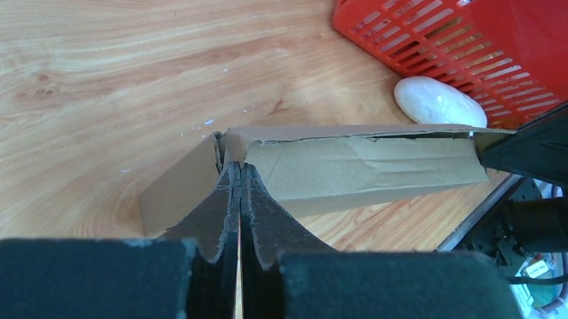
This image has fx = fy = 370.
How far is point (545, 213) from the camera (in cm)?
41.6
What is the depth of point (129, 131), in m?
0.272
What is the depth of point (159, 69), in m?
0.299
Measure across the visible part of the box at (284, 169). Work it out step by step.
Real size ≈ 22.9 cm
Edge pixels: (148, 187), (493, 143)
Size in the image = √((493 − 148)² + (187 − 143)²) = 348 px
